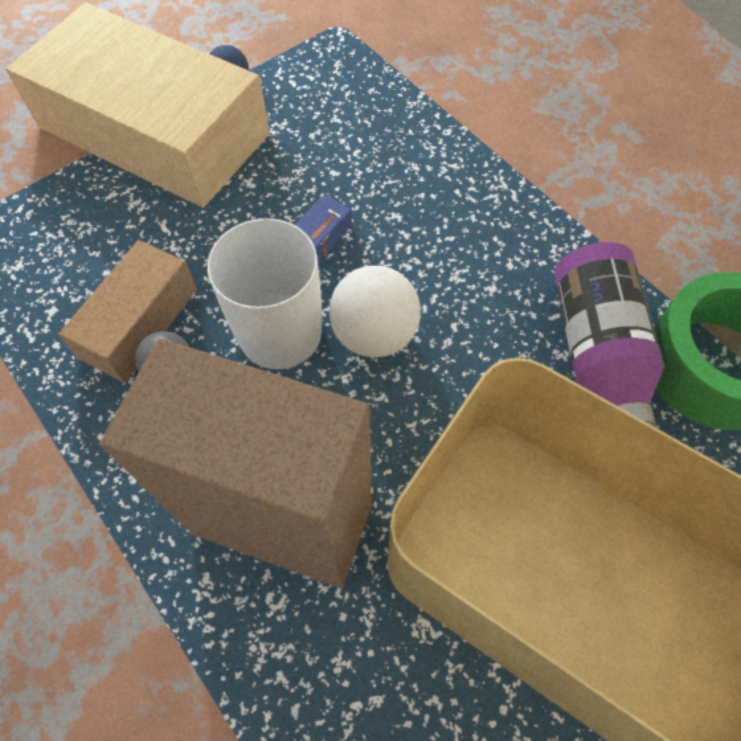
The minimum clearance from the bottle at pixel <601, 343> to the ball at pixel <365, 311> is 4.2 inches.
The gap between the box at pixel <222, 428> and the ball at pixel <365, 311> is 3.8 inches.
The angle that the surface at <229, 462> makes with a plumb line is 90°.
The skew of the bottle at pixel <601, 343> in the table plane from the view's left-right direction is 87°.
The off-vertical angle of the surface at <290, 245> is 0°.
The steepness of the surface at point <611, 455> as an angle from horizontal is 90°.
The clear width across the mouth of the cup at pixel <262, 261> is 2.7 inches.
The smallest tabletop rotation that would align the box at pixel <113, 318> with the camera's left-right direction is 62°.
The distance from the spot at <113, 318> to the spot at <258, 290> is 4.3 inches.
